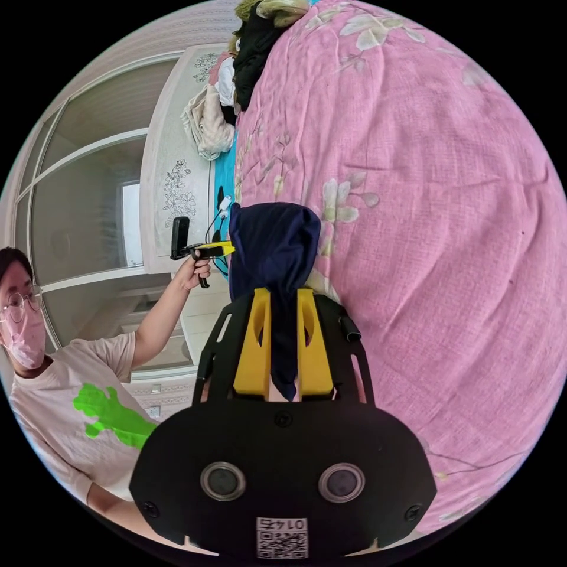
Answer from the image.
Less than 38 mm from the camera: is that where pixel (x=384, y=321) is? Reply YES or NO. NO
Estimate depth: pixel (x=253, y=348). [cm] Around 7.5 cm
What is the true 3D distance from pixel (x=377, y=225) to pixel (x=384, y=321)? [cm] Around 5.6 cm
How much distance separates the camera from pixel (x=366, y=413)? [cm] Around 4.3 cm
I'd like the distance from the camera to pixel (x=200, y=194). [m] Around 0.825 m
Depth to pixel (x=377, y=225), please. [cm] Around 8.3 cm
